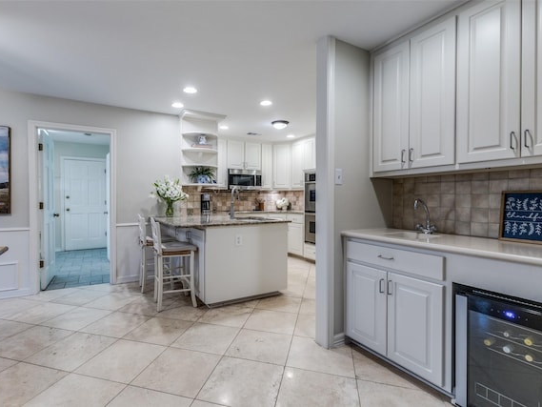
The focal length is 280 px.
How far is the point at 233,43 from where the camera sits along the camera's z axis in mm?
2294

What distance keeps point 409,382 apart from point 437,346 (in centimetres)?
37

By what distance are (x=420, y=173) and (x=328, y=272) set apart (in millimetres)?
1013

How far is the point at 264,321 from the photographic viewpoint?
2.67 metres

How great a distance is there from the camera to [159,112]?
13.3 feet

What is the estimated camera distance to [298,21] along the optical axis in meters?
2.02

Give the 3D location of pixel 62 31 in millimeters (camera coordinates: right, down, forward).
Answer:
(-1612, -1323, 2095)

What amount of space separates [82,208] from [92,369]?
18.0 feet

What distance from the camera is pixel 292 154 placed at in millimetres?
5964

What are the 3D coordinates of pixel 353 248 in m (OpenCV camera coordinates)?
(0.64, 0.35, 2.18)

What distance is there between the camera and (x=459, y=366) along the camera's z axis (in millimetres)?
1554

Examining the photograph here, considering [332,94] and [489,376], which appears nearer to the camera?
[489,376]

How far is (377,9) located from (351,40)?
1.19 ft

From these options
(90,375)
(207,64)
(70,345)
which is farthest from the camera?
(207,64)

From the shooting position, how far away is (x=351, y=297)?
7.19 feet

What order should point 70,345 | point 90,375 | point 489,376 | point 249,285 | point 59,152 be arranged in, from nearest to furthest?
point 489,376, point 90,375, point 70,345, point 249,285, point 59,152

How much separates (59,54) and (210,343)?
283 cm

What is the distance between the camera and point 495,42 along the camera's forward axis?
65.8 inches

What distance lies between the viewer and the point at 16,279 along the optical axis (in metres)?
3.24

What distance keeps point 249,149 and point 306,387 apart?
4760 millimetres

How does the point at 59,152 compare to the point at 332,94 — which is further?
the point at 59,152

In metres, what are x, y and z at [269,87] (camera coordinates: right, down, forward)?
(-0.03, -1.33, 3.19)
